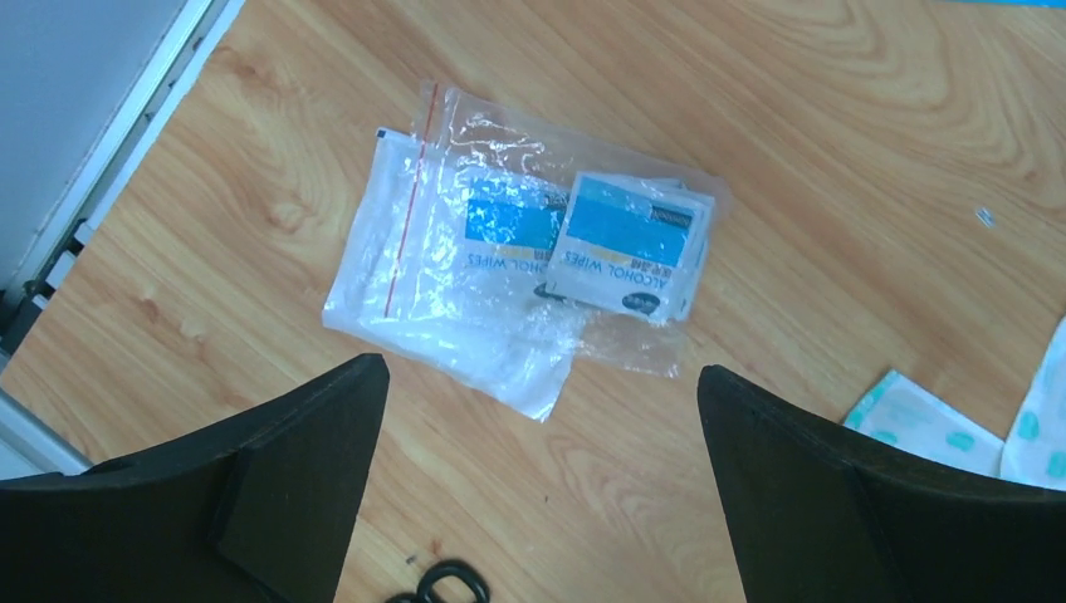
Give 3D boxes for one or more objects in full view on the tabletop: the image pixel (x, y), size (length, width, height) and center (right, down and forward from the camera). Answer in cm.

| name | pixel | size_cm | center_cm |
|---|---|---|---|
| white plastic packet | [528, 377] | [11.0, 8.7, 1.7] | [-2.8, -0.9, 22.8] |

